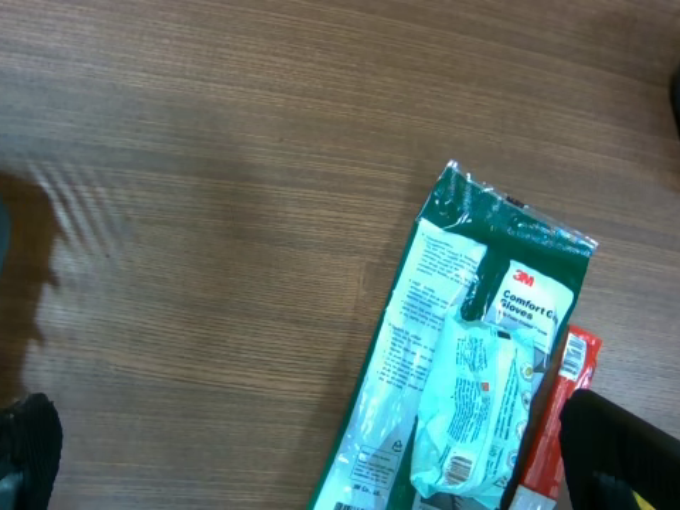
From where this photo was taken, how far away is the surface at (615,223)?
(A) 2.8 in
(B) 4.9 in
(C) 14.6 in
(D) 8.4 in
(C)
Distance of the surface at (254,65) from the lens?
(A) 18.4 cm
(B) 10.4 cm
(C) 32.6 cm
(C)
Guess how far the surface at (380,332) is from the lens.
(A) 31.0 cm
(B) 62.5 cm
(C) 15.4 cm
(A)
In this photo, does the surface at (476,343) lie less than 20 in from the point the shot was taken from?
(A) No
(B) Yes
(B)
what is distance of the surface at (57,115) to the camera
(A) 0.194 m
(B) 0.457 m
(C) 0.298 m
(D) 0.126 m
(C)
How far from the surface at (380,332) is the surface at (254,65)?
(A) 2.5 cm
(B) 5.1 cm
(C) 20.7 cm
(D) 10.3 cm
(C)
